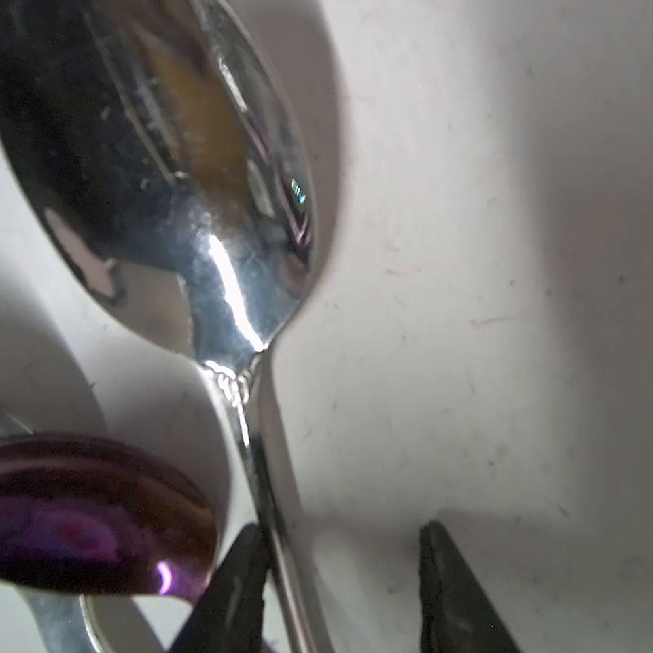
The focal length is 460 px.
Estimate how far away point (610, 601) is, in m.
0.098
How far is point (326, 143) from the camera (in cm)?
7.7
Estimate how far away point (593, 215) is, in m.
0.080
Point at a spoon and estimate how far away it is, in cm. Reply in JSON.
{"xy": [133, 92], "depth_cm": 6.6}
